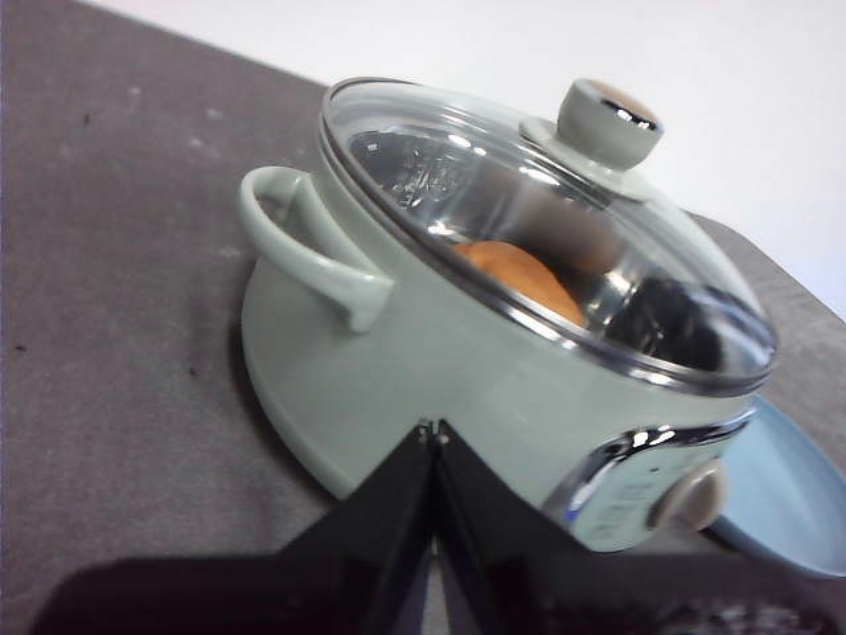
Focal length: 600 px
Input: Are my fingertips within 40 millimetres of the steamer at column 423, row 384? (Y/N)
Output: N
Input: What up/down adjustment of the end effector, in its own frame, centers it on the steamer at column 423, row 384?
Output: down 27 millimetres
